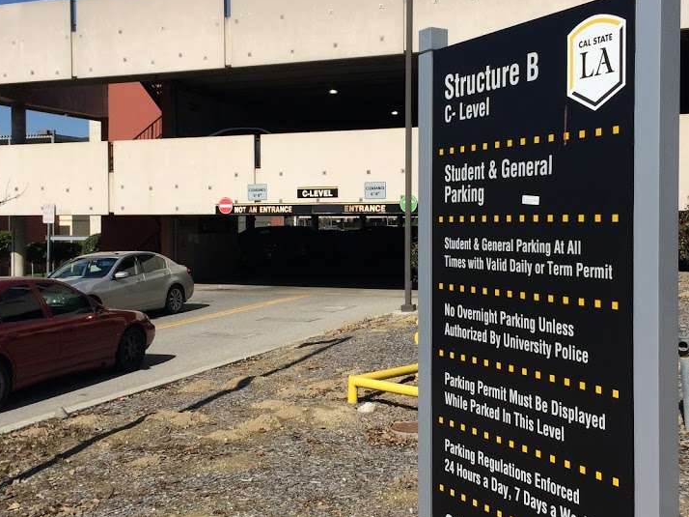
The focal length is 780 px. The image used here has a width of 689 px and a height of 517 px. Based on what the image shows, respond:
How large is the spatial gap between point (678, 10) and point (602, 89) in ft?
1.01

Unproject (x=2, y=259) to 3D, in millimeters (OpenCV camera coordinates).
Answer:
(-14713, 34, 33832)

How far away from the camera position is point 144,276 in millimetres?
17510

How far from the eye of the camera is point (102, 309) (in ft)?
36.4

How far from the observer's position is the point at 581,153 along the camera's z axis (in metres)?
2.38

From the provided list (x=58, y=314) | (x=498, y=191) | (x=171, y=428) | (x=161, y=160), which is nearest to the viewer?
(x=498, y=191)

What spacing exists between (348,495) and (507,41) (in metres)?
3.99

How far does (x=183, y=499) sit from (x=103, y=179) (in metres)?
22.2

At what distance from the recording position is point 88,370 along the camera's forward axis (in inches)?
443

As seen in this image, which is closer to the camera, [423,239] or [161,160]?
[423,239]

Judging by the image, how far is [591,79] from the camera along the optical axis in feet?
7.67

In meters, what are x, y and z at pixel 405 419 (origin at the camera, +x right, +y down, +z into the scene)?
(0.61, 1.59, 7.76)

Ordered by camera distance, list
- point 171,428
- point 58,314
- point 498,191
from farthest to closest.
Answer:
point 58,314 → point 171,428 → point 498,191

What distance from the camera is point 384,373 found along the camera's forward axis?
875 cm

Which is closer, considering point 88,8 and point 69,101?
point 88,8

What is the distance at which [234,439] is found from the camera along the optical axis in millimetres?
7314

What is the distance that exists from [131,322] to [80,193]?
16.5 meters

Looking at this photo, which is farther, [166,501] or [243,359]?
[243,359]

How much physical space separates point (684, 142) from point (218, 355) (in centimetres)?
1447

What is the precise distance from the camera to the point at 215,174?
2518 cm

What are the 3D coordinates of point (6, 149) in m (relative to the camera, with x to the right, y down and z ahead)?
(-12.06, -3.89, 27.92)

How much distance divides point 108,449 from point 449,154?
5.32 m

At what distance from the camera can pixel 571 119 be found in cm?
241
